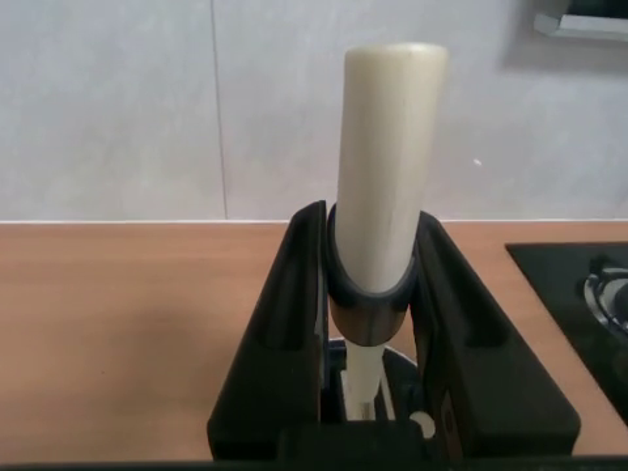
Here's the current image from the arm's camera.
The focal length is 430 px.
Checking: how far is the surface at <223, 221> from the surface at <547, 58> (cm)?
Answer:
46.7
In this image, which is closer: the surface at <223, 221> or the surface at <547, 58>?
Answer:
surface at <547, 58>
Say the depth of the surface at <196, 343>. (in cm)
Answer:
45.0
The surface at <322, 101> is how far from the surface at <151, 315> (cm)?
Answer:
31.2
